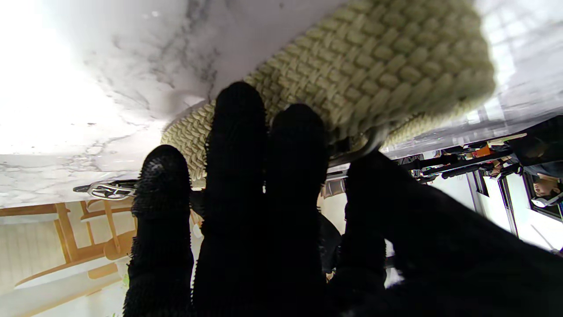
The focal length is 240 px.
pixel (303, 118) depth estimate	70 mm.
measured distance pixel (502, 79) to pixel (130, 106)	232 mm.
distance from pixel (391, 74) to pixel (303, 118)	25 mm.
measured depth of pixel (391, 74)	62 mm.
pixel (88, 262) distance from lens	509 mm.
